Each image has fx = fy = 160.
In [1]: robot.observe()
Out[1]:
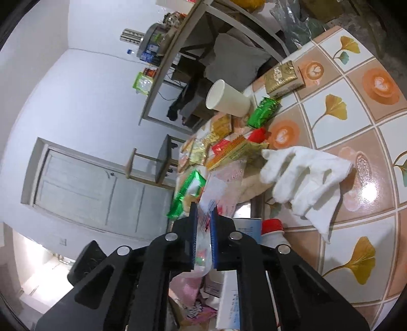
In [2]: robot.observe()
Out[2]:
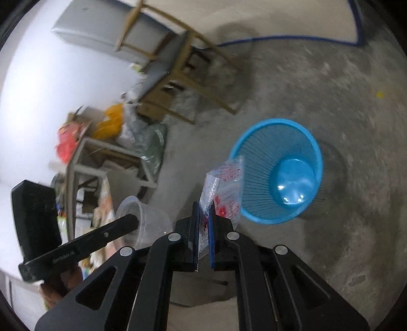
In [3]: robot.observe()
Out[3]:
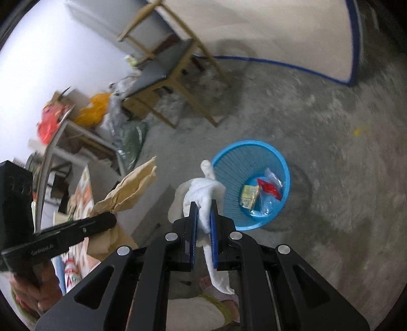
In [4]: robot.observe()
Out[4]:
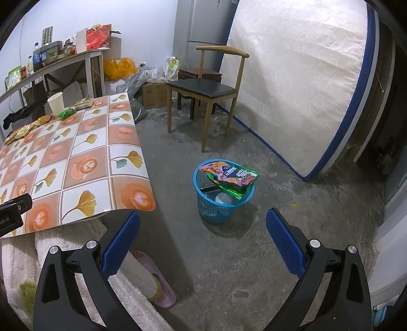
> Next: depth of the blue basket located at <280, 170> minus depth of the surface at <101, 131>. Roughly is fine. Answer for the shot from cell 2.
-98 cm
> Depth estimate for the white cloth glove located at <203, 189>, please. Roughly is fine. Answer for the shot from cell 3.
12 cm
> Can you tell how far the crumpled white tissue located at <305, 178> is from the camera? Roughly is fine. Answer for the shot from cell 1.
15 cm
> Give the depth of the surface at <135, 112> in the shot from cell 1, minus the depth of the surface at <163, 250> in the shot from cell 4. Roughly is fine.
123 cm
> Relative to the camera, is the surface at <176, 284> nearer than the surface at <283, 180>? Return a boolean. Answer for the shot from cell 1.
false
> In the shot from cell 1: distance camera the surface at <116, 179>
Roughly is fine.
181 cm
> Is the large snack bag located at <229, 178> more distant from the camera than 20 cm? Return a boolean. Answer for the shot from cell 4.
true
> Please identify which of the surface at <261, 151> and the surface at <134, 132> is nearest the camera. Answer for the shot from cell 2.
the surface at <261, 151>
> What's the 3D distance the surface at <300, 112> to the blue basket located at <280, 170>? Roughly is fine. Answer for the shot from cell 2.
25 cm
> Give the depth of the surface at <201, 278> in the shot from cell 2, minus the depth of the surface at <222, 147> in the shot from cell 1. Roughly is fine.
31 cm
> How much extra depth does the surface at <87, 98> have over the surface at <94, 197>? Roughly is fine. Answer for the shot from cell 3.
117 cm
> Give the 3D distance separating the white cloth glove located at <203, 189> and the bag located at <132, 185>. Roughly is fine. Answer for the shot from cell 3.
7 cm
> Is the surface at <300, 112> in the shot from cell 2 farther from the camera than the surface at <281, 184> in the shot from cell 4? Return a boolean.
false
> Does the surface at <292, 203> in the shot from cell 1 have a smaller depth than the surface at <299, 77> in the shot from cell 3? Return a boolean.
true
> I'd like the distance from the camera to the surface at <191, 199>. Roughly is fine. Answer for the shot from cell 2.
87 cm
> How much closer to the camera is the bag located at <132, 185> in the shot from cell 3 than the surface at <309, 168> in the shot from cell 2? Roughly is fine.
28 cm
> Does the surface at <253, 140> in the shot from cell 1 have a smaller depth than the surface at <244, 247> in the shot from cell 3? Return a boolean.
false
